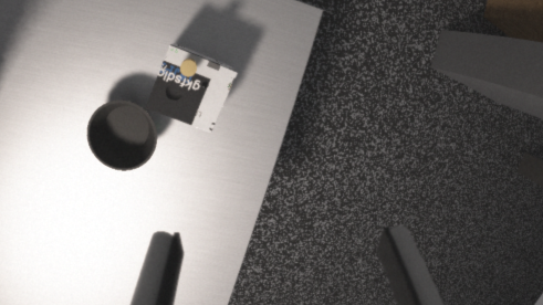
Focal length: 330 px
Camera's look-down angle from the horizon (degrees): 65
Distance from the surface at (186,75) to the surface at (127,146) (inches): 6.9
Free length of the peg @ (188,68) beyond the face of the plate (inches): 1.1
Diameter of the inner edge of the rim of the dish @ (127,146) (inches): 3.7
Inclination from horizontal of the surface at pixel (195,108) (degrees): 0
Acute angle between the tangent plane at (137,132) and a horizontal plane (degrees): 0
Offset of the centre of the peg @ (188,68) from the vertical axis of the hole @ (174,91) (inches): 1.4
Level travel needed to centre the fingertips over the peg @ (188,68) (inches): 1.7
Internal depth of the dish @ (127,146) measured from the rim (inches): 1.5
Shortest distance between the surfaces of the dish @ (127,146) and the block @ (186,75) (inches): 0.4
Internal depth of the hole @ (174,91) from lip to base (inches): 0.2
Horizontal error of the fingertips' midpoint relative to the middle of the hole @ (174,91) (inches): 2.1
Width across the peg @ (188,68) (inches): 0.7
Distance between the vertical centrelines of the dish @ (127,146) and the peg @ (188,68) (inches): 5.3
